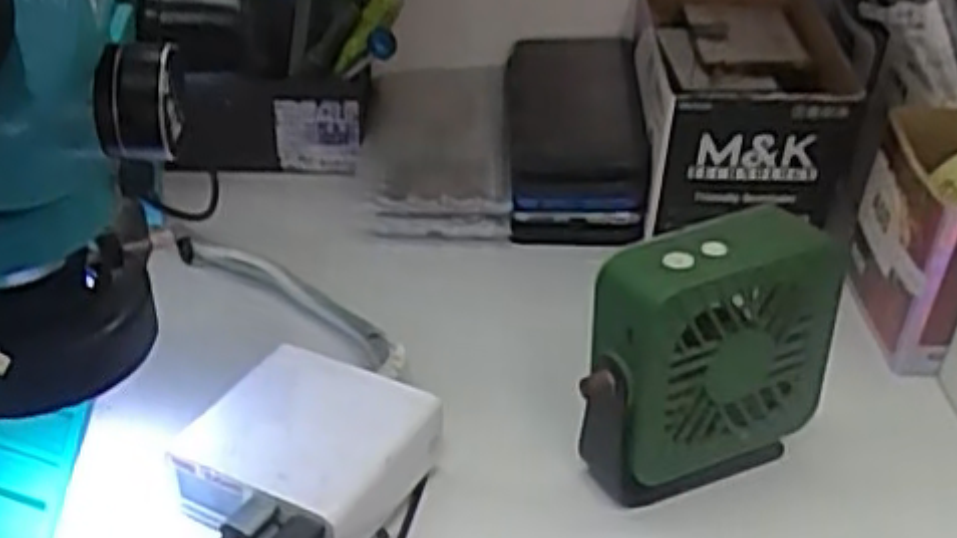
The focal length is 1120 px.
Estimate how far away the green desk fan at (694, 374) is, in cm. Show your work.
Endpoints: (711, 219), (711, 483)
True span ≈ 11.1 cm
Span in pixels = 483 − 219 = 264 px
Depth = focal length × true span ÷ span in pixels = 1120 × 11.1 ÷ 264 = 47.1 cm
